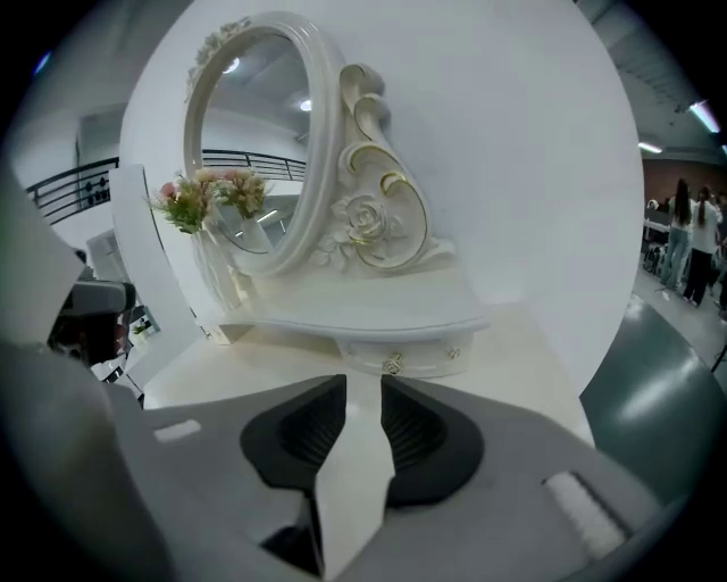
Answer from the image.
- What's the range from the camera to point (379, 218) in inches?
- 8.9 in.
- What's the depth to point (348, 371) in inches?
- 10.1 in.
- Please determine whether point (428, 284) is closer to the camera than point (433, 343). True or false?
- False.
